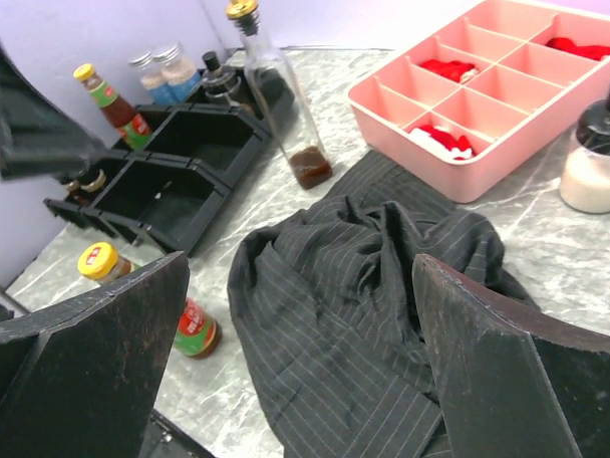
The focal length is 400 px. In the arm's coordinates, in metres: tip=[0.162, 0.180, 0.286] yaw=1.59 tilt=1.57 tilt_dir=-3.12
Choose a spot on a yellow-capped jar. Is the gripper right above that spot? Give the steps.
Yellow-capped jar: at (101, 264)
Spot straight below the gripper: (401, 419)
Offset right in the image ≈ -0.217 m
Offset up in the image ≈ 0.100 m
Image right, in the arm's axes = (cos(yaw), sin(yaw)) = (cos(1.59), sin(1.59)) = (-0.019, 1.000)
Image up, in the arm's axes = (-sin(yaw), cos(yaw)) = (-1.000, -0.019)
Move = offset right × image right + offset up × image up = -0.217 × (-0.019, 1.000) + 0.100 × (-1.000, -0.019) = (-0.096, -0.219) m
New position = tip + move = (0.162, 0.180) + (-0.096, -0.219) = (0.066, -0.039) m
Length of the move = √((-0.096)² + (-0.219)²) = 0.239 m
Lined up (within 0.02 m)? 0.239 ≥ 0.02, so no
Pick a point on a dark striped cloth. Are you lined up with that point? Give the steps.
Dark striped cloth: at (320, 289)
Spot straight below the gripper: (401, 419)
Offset right in the image ≈ -0.070 m
Offset up in the image ≈ 0.136 m
Image right, in the arm's axes = (cos(yaw), sin(yaw)) = (cos(1.59), sin(1.59)) = (-0.019, 1.000)
Image up, in the arm's axes = (-sin(yaw), cos(yaw)) = (-1.000, -0.019)
Move = offset right × image right + offset up × image up = -0.070 × (-0.019, 1.000) + 0.136 × (-1.000, -0.019) = (-0.135, -0.073) m
New position = tip + move = (0.162, 0.180) + (-0.135, -0.073) = (0.027, 0.107) m
Length of the move = √((-0.135)² + (-0.073)²) = 0.153 m
Lined up (within 0.02 m)? 0.153 ≥ 0.02, so no
